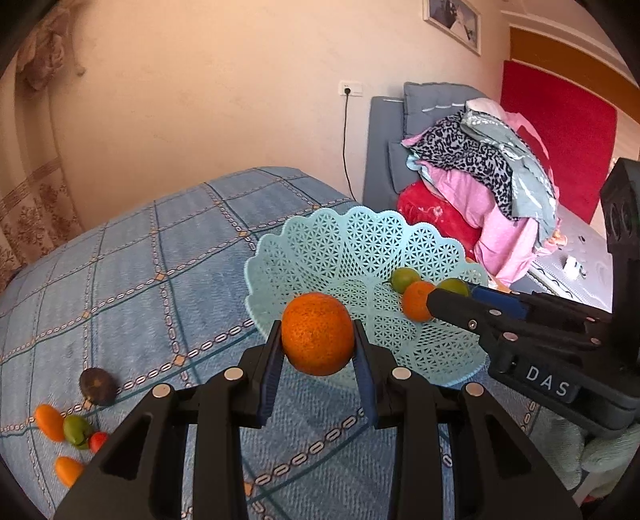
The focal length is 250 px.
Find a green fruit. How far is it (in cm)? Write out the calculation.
Location: (403, 277)
Edge pixels: (392, 287), (414, 269)
Apparent span = √((414 - 392)² + (287 - 269)²) = 28 px
Real span ≈ 2.8 cm
Depth = focal length × real span / apparent span = 250 × 2.8 / 28 = 25.0 cm
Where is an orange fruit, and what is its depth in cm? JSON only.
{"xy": [316, 324], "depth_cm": 9.7}
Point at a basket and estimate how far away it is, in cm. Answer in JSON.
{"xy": [345, 257], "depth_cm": 27.1}
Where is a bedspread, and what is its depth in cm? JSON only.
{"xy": [143, 299], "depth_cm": 23.9}
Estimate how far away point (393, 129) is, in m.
1.327
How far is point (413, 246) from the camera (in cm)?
26.0
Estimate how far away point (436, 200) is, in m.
1.240
